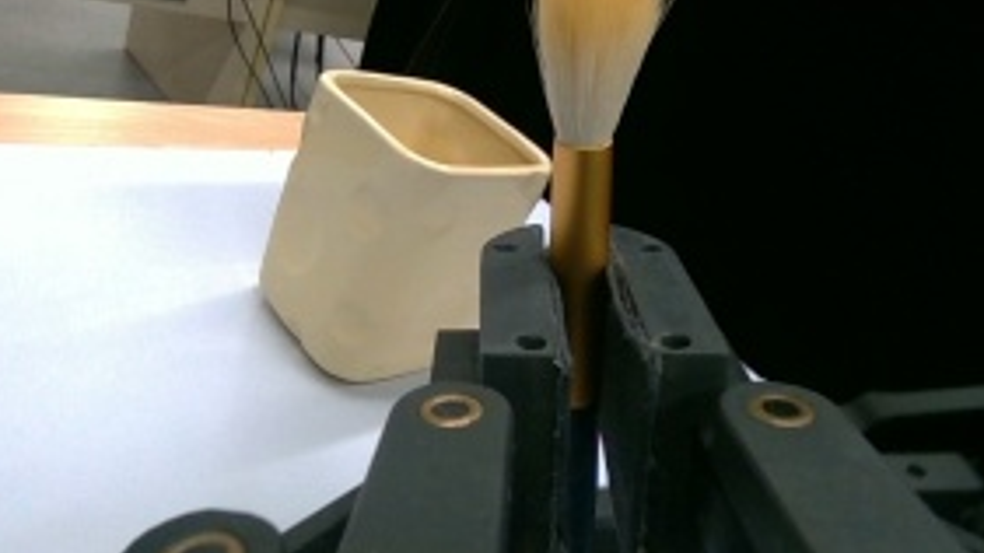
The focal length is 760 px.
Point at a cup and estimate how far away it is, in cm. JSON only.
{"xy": [400, 225], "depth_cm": 27.5}
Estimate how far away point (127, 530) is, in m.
0.23
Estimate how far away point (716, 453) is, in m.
0.07
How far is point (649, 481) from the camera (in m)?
0.08
